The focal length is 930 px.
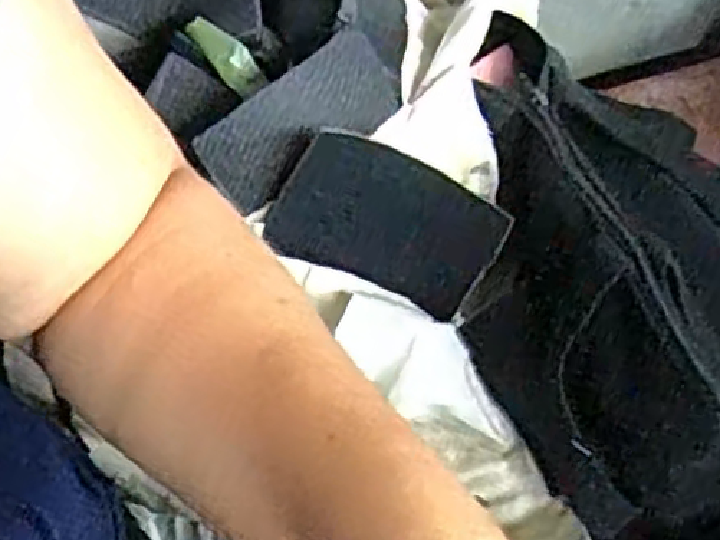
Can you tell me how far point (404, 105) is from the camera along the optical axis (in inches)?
18.97

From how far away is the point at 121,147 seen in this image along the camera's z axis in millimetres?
291

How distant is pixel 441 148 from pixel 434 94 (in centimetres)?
2.9

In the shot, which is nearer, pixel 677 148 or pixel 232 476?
pixel 232 476

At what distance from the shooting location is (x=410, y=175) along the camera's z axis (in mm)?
456

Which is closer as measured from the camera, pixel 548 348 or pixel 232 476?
pixel 232 476

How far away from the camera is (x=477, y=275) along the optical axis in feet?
1.531

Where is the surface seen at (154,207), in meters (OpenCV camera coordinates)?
(-0.068, -0.021, 0.306)

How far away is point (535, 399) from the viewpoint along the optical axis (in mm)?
470

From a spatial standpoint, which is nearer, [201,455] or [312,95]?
[201,455]

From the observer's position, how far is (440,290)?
47.3cm

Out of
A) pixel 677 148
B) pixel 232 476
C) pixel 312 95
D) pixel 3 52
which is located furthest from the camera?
pixel 677 148

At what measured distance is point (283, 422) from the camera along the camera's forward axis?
0.800 ft

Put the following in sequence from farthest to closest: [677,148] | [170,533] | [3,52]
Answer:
[677,148], [170,533], [3,52]

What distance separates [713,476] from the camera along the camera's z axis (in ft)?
1.485

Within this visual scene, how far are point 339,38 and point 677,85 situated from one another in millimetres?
335

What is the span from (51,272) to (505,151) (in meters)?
0.290

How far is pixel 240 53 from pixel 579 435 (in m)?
0.256

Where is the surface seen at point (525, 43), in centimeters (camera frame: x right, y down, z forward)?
(9.4, -12.9, 53.5)

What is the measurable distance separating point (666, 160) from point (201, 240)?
34.1 centimetres

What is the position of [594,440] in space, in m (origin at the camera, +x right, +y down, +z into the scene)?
(0.116, 0.084, 0.463)

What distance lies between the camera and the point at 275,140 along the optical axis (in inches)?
17.72

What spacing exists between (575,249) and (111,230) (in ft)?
0.800
